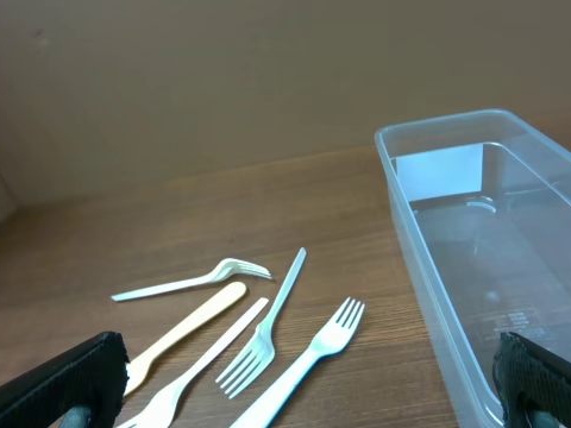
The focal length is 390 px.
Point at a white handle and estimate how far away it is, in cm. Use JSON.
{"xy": [228, 296], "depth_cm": 36.5}
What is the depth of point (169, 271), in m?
0.421
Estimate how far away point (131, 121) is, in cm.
58.2
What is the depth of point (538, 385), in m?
0.077
